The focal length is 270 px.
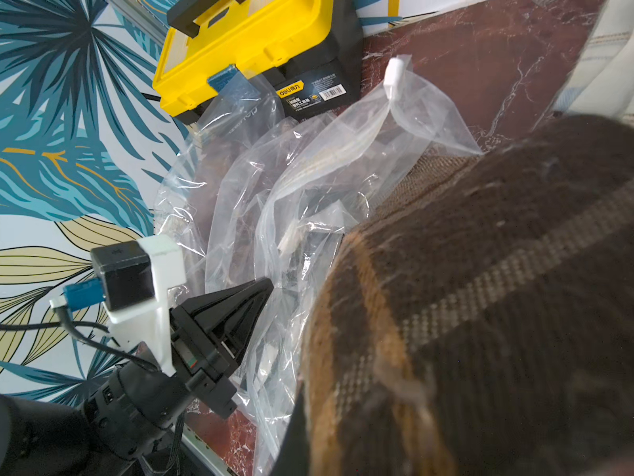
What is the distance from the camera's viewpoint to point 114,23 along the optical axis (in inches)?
22.84

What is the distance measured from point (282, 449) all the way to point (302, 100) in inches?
18.77

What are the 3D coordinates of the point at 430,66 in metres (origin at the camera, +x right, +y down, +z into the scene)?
(0.171, -0.240, 0.394)

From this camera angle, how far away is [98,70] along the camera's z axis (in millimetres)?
568

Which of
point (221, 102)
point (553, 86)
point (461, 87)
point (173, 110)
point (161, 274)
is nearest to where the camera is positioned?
point (161, 274)

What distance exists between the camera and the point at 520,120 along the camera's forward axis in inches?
12.27

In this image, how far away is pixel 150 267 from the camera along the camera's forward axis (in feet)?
0.566

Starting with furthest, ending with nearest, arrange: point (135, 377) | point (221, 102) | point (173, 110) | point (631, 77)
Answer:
point (173, 110)
point (221, 102)
point (631, 77)
point (135, 377)

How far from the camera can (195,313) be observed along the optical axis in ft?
0.763

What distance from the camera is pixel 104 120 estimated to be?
1.924ft

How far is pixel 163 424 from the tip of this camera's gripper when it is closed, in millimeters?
180

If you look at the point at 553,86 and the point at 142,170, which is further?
the point at 142,170

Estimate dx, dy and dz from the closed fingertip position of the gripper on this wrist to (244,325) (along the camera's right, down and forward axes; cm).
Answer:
(-7.3, 2.9, 16.4)

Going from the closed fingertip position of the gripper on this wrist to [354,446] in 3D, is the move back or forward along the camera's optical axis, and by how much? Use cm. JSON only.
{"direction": "back", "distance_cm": 4.2}

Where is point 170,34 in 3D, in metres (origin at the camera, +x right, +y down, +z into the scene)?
(-0.272, -0.353, 0.500)

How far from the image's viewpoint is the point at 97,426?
0.187 m

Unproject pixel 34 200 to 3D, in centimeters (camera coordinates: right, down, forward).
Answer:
(-53.0, -6.6, 51.5)

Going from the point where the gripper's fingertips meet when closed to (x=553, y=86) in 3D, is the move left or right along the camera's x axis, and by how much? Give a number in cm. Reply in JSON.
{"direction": "right", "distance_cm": 27.4}

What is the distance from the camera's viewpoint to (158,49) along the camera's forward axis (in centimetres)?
65.3

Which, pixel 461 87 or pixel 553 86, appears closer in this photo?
pixel 553 86

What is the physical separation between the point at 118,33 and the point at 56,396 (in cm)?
73.5

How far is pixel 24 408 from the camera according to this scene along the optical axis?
147mm

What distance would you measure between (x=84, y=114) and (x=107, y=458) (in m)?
0.625

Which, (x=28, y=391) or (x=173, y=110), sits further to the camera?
(x=28, y=391)

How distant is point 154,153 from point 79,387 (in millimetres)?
521

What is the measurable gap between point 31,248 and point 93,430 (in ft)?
1.710

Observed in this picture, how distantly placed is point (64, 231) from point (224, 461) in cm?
51.4
